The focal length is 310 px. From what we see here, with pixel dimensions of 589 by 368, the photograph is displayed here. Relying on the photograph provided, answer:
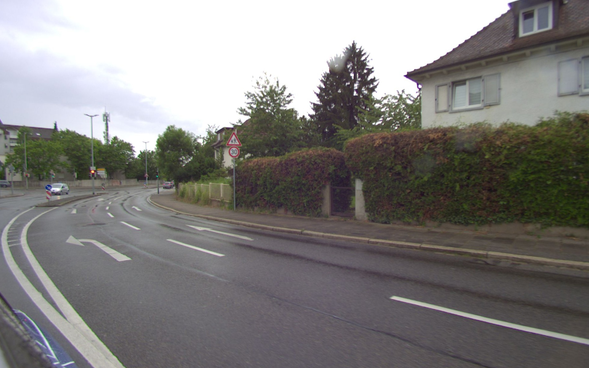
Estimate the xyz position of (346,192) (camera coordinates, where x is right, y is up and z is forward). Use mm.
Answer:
(2092, -348, 12630)

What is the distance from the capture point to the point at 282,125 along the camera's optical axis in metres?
18.7

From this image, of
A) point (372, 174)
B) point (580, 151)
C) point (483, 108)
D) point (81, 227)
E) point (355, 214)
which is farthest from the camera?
point (483, 108)

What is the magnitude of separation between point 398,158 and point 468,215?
95.2 inches

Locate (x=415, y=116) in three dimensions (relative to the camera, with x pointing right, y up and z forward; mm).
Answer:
(10187, 5523, 26353)

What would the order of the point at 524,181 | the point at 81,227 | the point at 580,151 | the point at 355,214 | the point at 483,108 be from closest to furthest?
the point at 580,151 → the point at 524,181 → the point at 355,214 → the point at 81,227 → the point at 483,108

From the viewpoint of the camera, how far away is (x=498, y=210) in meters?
8.12

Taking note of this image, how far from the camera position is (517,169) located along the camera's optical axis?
7.48 m

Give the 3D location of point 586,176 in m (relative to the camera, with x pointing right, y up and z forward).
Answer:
(6.18, 0.17, 6.70)

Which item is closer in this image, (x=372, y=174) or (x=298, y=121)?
(x=372, y=174)

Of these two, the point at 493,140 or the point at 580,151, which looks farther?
the point at 493,140

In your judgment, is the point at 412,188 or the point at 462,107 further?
the point at 462,107

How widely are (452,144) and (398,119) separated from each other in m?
16.7

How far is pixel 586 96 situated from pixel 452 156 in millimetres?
7458

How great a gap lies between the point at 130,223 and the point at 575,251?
14.4 meters

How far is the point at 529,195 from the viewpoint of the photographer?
297 inches

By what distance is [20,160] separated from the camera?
228 ft

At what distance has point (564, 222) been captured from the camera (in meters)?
7.30

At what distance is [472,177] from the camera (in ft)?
27.2

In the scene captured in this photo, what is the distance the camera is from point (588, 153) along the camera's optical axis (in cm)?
656

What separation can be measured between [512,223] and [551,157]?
187 centimetres

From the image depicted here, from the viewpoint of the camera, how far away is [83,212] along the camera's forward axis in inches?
750

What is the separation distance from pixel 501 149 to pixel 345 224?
4.88 m
